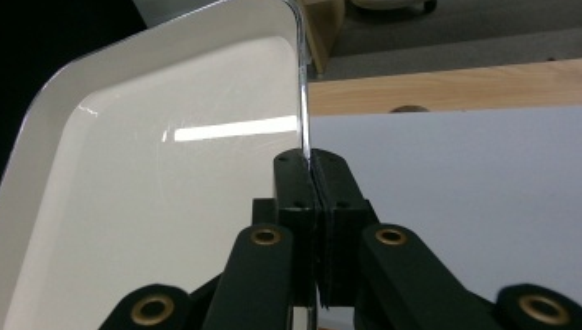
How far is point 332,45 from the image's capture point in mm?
1690

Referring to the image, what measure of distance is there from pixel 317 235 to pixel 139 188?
134 mm

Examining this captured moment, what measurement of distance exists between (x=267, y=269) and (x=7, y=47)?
1.332m

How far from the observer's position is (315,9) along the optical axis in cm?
148.7

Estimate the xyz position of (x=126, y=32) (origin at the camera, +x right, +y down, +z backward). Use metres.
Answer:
(-0.630, -0.508, -1.323)

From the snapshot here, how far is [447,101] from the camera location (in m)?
0.376

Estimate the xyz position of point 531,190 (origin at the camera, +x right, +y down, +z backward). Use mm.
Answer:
(172, 18, -262)

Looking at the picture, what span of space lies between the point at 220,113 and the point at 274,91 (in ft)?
0.101

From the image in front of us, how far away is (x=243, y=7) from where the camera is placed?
0.176 metres

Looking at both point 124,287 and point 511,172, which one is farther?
point 511,172

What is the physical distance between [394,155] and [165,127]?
208 mm

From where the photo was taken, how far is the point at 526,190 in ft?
0.864

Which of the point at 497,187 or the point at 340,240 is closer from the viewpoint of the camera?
the point at 340,240

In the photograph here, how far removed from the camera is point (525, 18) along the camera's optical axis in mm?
1404

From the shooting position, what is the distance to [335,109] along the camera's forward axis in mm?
423

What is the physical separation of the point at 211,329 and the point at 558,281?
24.3cm

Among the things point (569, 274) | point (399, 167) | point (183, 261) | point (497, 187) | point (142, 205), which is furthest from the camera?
point (399, 167)

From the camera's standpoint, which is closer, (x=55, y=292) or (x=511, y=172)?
(x=55, y=292)

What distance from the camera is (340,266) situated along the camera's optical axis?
0.260ft

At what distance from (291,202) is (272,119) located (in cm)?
9.2

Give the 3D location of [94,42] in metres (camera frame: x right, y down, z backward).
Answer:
(-0.704, -0.441, -1.237)

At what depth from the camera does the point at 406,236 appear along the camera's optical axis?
0.071m

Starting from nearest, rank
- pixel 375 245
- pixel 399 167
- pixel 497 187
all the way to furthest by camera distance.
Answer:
pixel 375 245
pixel 497 187
pixel 399 167
